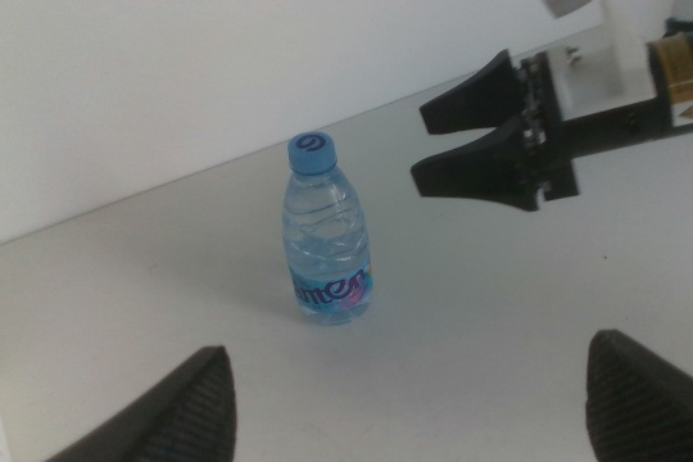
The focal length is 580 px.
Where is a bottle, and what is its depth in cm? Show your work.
Pixel: (330, 231)
Endpoints: (283, 230), (366, 223)
Size in pixels = √((366 − 283)² + (230 − 223)²) = 83 px
True size ≈ 6.1 cm
Depth = focal length × true size / size in pixels = 580 × 6.1 / 83 = 42.6 cm
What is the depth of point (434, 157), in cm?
33.5
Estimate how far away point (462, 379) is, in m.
0.431
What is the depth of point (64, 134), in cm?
54.6
